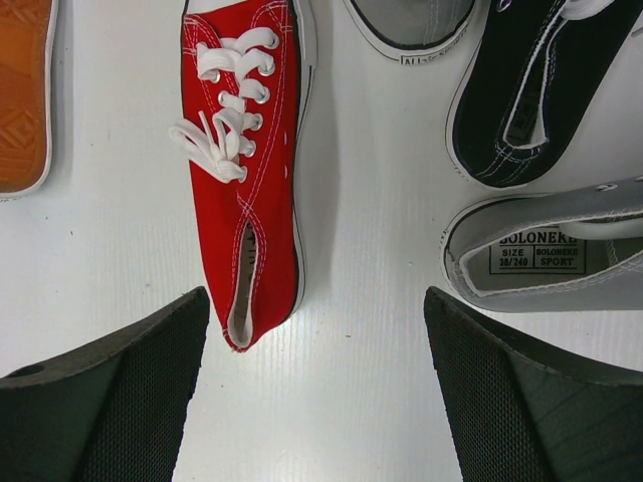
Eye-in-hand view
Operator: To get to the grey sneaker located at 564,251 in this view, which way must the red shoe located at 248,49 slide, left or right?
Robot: right
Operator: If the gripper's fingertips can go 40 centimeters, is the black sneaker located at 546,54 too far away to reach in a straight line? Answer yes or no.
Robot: No.
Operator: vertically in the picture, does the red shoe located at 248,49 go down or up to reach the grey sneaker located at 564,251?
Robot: down
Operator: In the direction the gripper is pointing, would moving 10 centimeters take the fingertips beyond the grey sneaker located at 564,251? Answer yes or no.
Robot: Yes.
